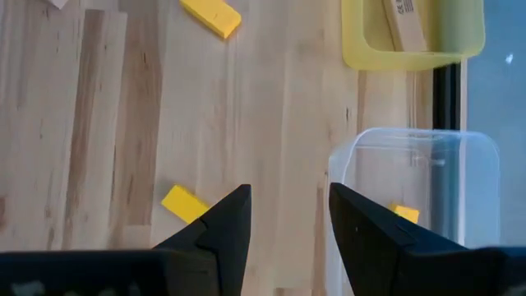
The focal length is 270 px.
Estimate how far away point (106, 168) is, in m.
0.28
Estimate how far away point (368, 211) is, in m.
0.08
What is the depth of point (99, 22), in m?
0.29
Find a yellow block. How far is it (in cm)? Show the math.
Location: (182, 202)
Endpoints: (177, 215), (192, 195)
Size in the image = √((192 - 177)² + (215 - 195)²) = 25 px
True size ≈ 2.6 cm
Depth = focal length · true size / size in the image = 270 · 2.6 / 25 = 28.1 cm
